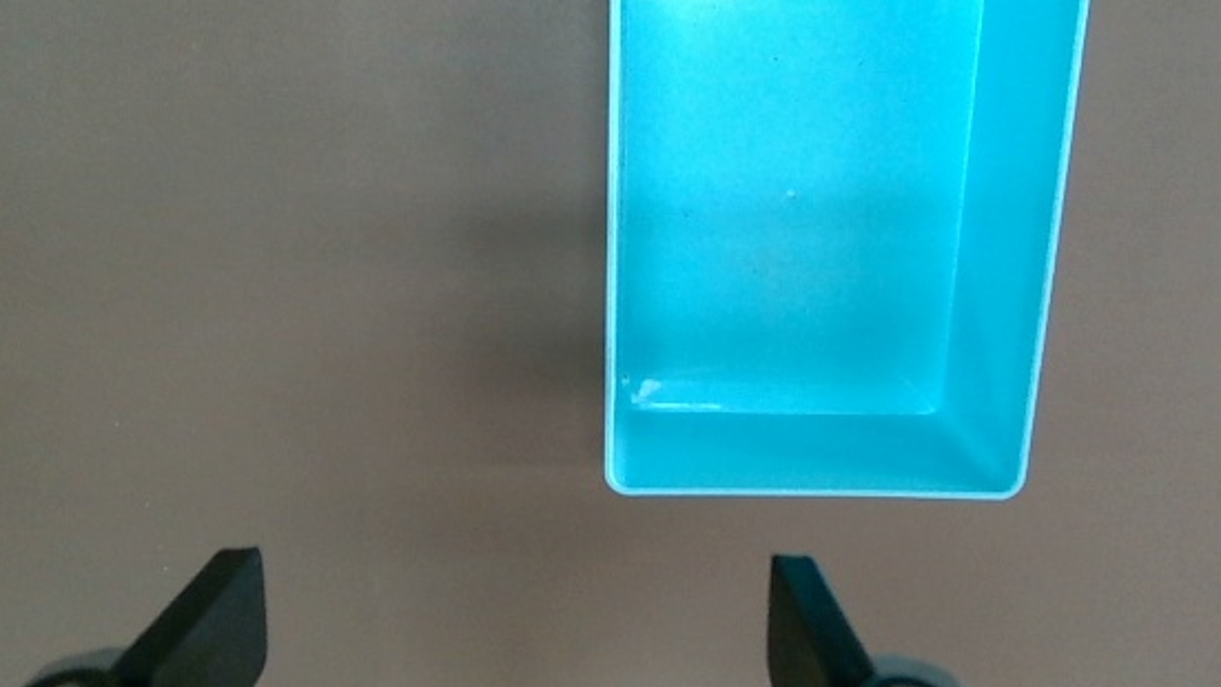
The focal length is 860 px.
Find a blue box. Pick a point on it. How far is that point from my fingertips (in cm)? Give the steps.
Where the fingertips would meet: at (525, 577), depth ≈ 16.4 cm
Blue box: at (845, 83), depth ≈ 53.2 cm
Ahead = object depth − fingertip depth = 53.2 − 16.4 = 36.8 cm
Right of the fingertips ≈ 17.5 cm
Down from the fingertips ≈ -17.3 cm
Distance = √(ahead² + right² + down²) = √(36.8² + 17.5² + (-17.3)²) = 44.3 cm
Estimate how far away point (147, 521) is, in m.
0.619
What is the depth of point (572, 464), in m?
0.598
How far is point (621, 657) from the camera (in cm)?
63.2
